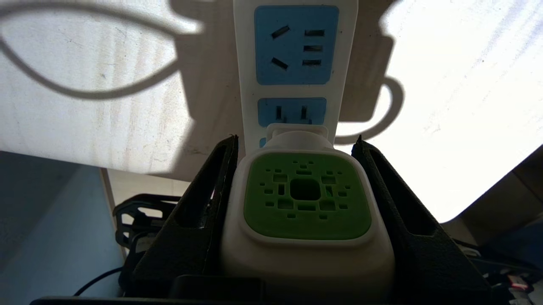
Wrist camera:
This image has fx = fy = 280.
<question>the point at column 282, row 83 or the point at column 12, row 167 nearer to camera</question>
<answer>point at column 282, row 83</answer>
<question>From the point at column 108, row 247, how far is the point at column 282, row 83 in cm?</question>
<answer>161.8</answer>
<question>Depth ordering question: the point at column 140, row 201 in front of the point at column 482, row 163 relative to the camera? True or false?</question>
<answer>False</answer>
